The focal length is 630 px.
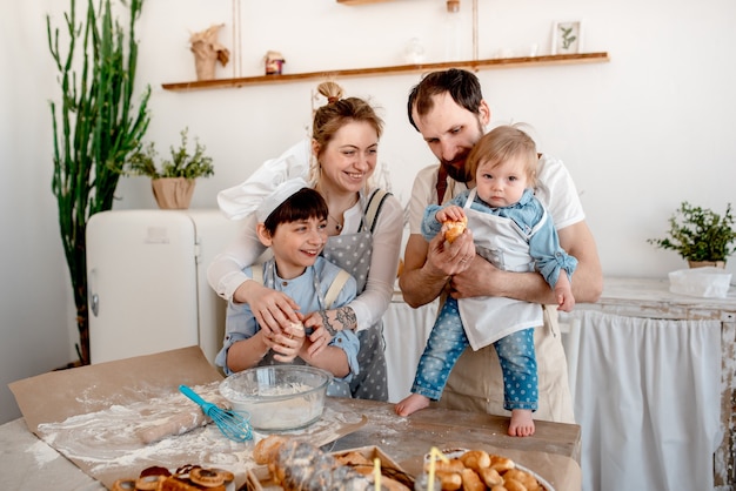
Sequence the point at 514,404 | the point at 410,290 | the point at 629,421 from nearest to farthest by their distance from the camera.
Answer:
1. the point at 514,404
2. the point at 410,290
3. the point at 629,421

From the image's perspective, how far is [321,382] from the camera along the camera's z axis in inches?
50.9

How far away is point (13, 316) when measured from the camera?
358cm

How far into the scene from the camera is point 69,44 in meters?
3.76

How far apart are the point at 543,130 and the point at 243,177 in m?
1.66

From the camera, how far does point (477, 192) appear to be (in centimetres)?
149

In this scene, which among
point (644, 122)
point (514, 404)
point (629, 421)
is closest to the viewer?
point (514, 404)

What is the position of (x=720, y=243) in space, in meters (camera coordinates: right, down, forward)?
(1.42, -0.01, 2.54)

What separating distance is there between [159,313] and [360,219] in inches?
59.9

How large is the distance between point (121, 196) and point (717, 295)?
3.24 meters

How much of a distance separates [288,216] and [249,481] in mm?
799

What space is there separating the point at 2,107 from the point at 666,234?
3477 mm

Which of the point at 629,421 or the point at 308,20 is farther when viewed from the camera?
the point at 308,20

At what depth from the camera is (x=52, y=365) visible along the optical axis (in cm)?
383

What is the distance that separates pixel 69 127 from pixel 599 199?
2828 millimetres

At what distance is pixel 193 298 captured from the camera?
2.83 meters

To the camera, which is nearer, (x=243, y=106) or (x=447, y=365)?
(x=447, y=365)

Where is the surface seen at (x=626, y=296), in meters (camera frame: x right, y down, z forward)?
(0.98, 0.19, 2.40)

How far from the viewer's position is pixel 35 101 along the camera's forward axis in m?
3.69

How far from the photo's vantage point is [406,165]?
3207 mm

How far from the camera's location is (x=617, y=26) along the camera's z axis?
2779 millimetres

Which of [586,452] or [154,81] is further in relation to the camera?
[154,81]

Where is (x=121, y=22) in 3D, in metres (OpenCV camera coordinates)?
(-1.45, -1.31, 3.72)
